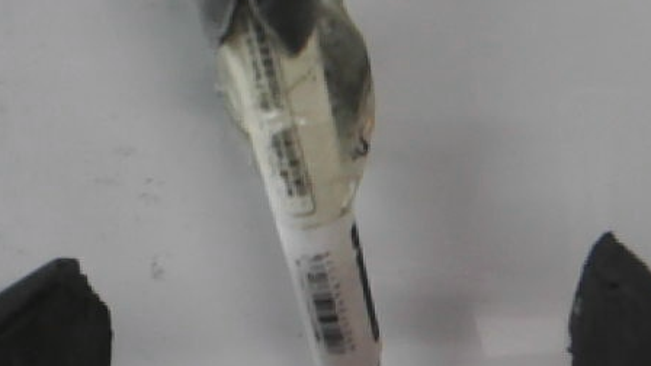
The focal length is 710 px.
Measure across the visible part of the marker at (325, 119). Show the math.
Physical span ≈ 2.4 cm
Edge pixels: (252, 144), (372, 104)
Span in the image = √((372 − 252)² + (144 − 104)²) = 126 px
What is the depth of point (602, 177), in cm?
16.0
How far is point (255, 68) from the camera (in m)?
0.117
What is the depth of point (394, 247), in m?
0.162
